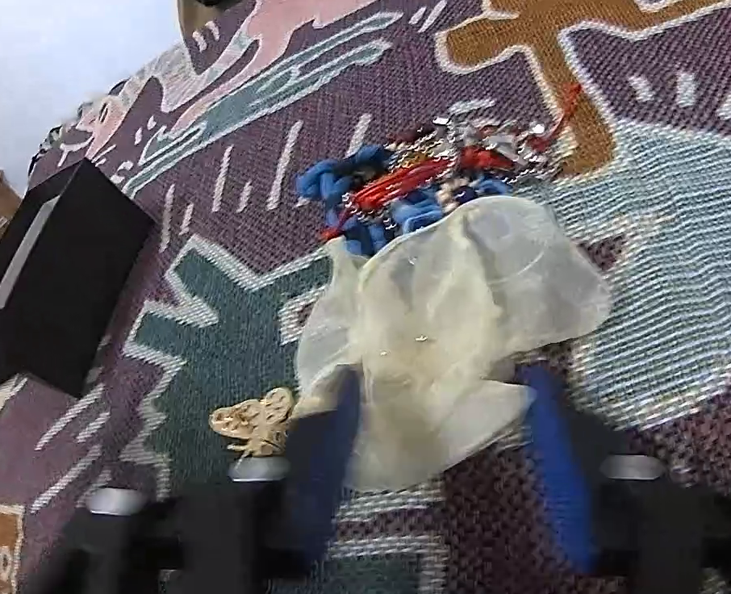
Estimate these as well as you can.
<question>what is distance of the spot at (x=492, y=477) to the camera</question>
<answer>It's about 11.8 cm away.</answer>
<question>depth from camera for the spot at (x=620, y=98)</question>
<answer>It's about 15.7 cm away.</answer>
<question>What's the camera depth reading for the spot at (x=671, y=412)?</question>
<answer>About 10.2 cm from the camera.</answer>
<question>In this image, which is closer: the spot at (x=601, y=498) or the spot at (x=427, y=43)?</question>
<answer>The spot at (x=601, y=498) is closer to the camera.</answer>
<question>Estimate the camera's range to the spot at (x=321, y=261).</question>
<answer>Maybe 18.9 cm.</answer>
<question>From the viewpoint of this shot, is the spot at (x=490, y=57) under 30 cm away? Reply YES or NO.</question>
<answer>YES.</answer>
